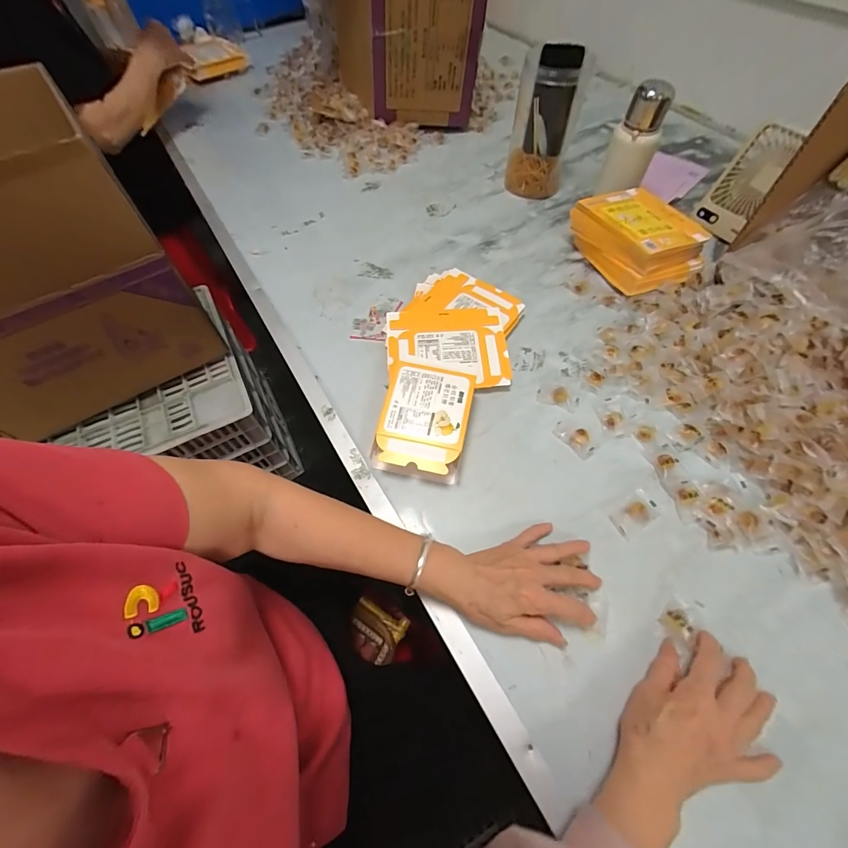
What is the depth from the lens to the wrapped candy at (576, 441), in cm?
48.6
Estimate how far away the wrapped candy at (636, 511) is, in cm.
43.4
